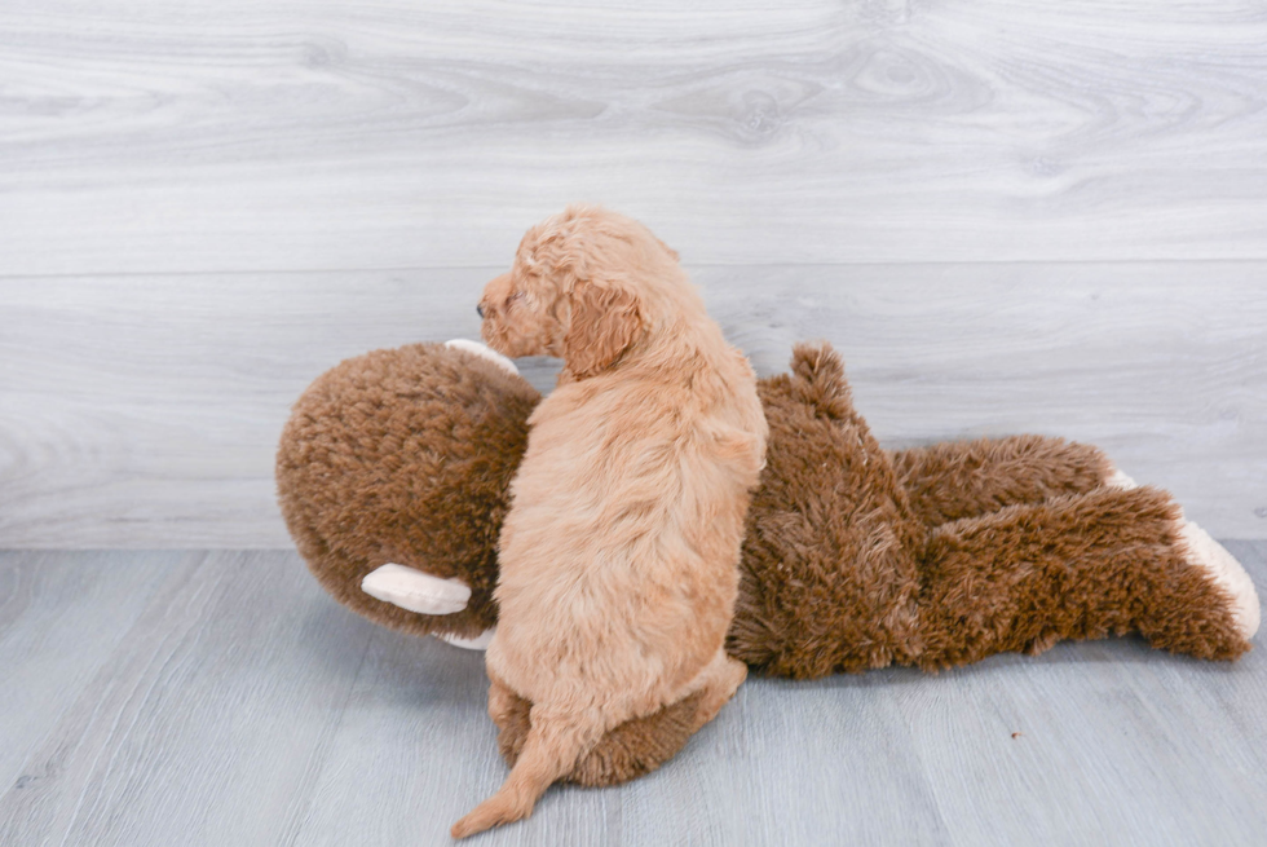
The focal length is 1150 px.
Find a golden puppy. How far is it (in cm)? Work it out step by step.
Position in the image: (613, 495)
Endpoints: (525, 816), (634, 221)
Span in pixels = √((634 − 525)² + (816 − 221)²) = 605 px
Real span ≈ 32.6 cm
Depth = focal length × real span ÷ span in pixels = 1150 × 32.6 ÷ 605 = 62.0 cm
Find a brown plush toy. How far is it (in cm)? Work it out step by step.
Position in the image: (804, 543)
Endpoints: (277, 473), (1246, 582)
Span in pixels = √((1246 − 277)² + (582 − 473)²) = 975 px
Real span ≈ 60.8 cm
Depth = focal length × real span ÷ span in pixels = 1150 × 60.8 ÷ 975 = 71.7 cm
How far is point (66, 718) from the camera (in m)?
0.72
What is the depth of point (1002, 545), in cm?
72.7
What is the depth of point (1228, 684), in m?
0.72
